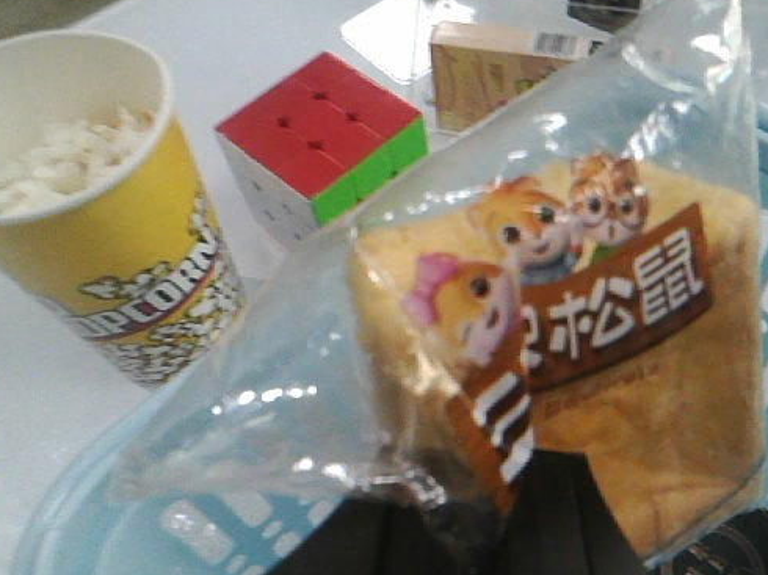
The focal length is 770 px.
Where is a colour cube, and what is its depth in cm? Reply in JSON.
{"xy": [328, 137], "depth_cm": 44.5}
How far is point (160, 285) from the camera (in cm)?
38.9
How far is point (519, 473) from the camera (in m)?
0.105
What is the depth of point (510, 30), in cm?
48.8
